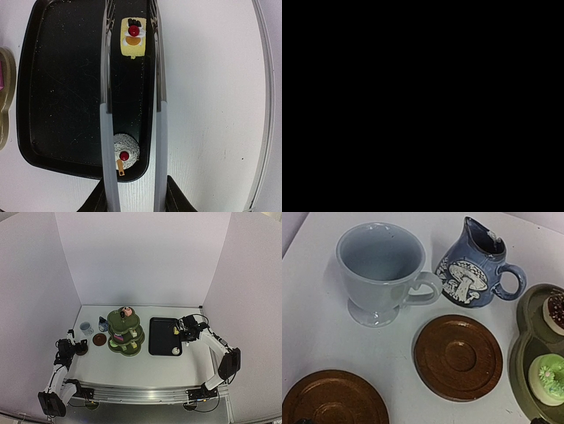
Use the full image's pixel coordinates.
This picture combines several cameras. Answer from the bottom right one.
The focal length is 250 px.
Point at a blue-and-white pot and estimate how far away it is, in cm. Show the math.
Pixel: (470, 271)
Opposite edges: (447, 251), (520, 294)
Size in the image = √((520 - 447)² + (294 - 251)²) = 85 px
Actual size ≈ 11.2 cm
Depth = focal length × actual size / size in the image = 250 × 11.2 / 85 = 32.9 cm
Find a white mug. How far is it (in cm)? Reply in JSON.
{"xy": [383, 271], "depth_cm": 28.7}
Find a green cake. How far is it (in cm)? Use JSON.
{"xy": [557, 376], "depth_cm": 28.3}
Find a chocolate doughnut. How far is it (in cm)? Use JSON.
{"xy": [561, 311], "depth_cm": 33.8}
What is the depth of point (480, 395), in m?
0.264
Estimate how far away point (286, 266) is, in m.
0.313
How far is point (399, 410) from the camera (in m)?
0.245
